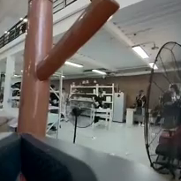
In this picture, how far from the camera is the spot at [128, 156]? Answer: 3209 mm
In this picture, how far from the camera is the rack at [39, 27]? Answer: 128 mm
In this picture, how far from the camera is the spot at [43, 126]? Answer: 128 mm
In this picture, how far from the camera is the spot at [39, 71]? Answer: 126 mm
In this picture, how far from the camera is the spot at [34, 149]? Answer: 82 mm
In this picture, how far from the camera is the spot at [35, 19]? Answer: 127 mm
